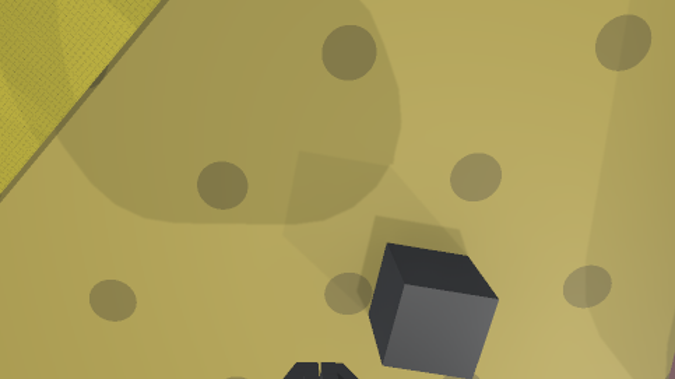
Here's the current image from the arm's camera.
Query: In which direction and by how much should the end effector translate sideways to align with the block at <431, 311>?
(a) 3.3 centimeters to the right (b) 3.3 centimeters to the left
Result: (a)
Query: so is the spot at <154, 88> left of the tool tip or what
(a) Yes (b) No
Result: (a)
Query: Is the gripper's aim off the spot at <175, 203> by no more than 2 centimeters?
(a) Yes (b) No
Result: (b)
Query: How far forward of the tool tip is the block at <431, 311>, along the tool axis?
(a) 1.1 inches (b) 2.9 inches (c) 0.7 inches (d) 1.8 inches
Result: (a)
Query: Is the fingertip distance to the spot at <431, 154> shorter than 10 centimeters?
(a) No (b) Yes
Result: (b)
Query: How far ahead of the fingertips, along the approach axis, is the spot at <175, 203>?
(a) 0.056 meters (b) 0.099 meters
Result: (a)
